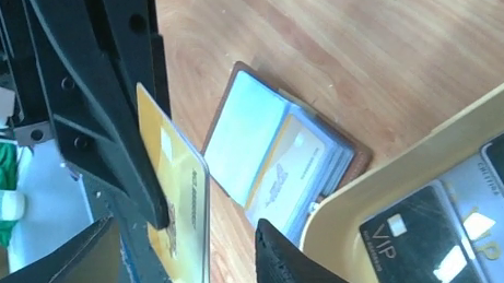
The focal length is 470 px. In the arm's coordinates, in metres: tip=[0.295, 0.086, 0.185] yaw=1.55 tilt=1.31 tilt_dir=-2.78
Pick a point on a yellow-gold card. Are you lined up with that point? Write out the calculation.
Yellow-gold card: at (177, 242)
Spot straight below the gripper: (445, 252)
Gap right in the picture ≈ -0.020 m
Gap up in the picture ≈ -0.001 m
Picture right, in the arm's axes = (cos(yaw), sin(yaw)) = (cos(1.55), sin(1.55)) = (0.021, 1.000)
Picture up, in the arm's axes = (-sin(yaw), cos(yaw)) = (-1.000, 0.021)
Move = gap right * picture right + gap up * picture up = -0.020 * (0.021, 1.000) + (-0.001) * (-1.000, 0.021) = (0.001, -0.020) m
New position = tip + move = (0.295, 0.086) + (0.001, -0.020) = (0.296, 0.066) m
Distance to move = sqrt(0.001^2 + (-0.020)^2) = 0.02002 m
Lined up (within 0.02 m)? 0.02002 >= 0.02, so no
